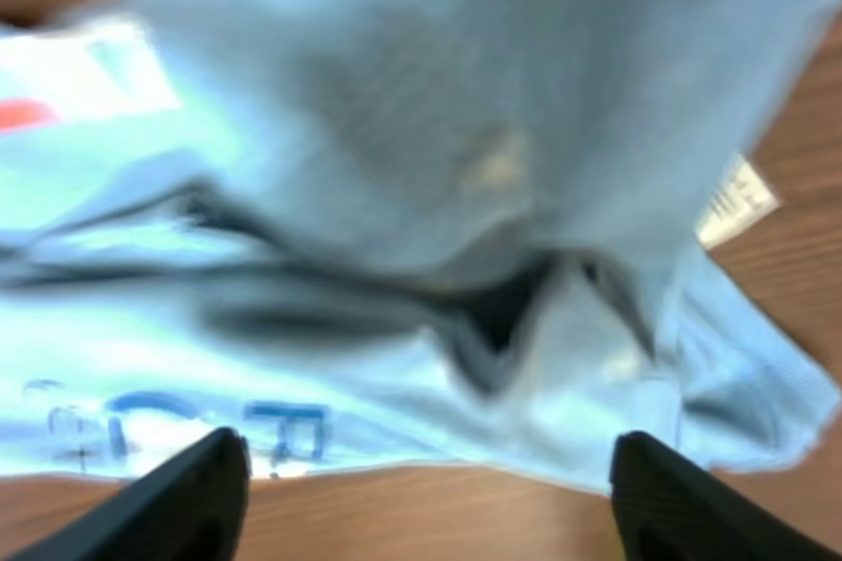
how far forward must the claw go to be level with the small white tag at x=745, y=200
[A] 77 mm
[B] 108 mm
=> A
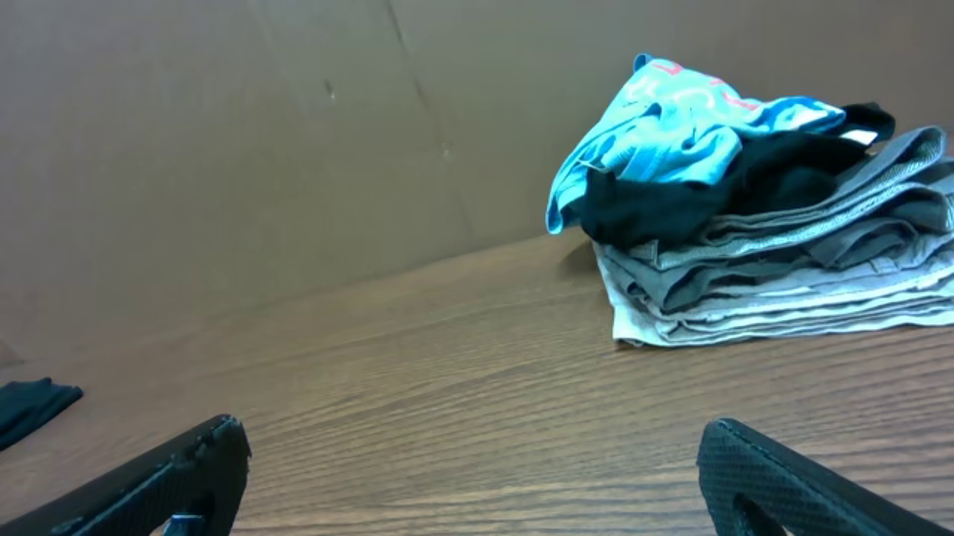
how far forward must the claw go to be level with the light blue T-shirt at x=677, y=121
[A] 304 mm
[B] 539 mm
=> A
